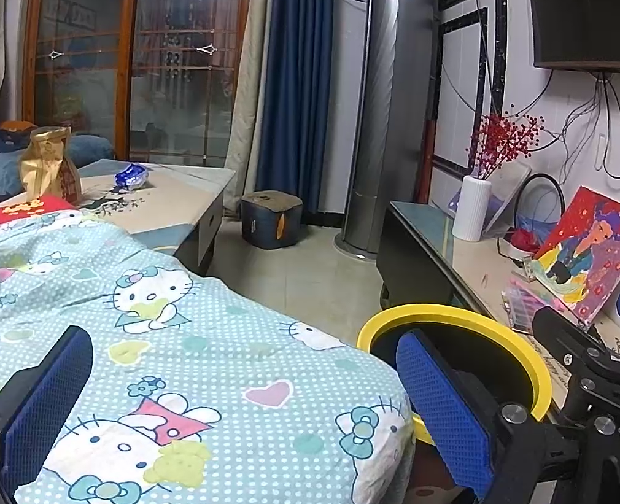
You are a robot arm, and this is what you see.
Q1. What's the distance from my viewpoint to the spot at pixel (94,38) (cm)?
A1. 198.5 centimetres.

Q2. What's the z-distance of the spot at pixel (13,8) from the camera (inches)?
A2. About 64.2 inches.

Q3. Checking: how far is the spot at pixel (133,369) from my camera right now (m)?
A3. The depth is 0.264 metres.

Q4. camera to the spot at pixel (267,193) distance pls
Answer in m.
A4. Close to 2.087 metres.

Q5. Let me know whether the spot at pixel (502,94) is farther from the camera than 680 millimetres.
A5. Yes.

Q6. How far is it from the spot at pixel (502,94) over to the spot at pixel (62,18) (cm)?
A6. It's about 279.1 centimetres.

